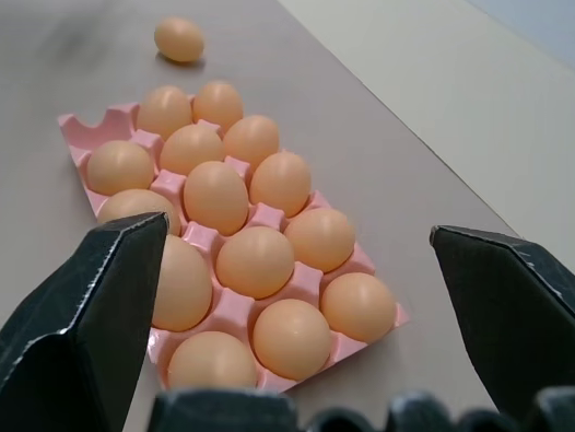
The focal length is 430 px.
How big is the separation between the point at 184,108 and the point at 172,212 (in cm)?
10.3

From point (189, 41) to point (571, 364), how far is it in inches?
15.84

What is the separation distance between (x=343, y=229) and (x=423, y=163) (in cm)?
17.6

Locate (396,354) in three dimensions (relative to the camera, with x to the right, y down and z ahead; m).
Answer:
(0.064, 0.082, 0.259)

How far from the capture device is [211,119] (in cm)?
32.8

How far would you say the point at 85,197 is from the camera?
293 mm

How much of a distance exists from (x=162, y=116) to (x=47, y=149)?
0.091 m

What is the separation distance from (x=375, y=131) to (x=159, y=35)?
0.733 feet

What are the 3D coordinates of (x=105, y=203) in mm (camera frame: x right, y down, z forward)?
(-101, -7, 235)

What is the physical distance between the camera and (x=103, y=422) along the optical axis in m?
0.064

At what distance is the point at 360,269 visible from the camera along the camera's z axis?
267 mm

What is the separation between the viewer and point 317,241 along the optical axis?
0.838 feet

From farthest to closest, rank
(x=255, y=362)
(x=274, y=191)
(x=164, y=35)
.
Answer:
(x=164, y=35) → (x=274, y=191) → (x=255, y=362)

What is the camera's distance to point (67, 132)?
0.942 feet

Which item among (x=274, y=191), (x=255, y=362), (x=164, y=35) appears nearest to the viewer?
(x=255, y=362)

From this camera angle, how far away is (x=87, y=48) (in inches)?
15.78

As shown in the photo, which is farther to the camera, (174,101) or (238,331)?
(174,101)

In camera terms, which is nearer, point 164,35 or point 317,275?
point 317,275

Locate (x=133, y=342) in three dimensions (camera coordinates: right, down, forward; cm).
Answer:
(-2.7, 2.3, 7.6)

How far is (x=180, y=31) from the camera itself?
38.9cm

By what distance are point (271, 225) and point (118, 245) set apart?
0.634ft

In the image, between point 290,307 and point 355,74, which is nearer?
point 290,307

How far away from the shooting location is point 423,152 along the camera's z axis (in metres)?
0.413
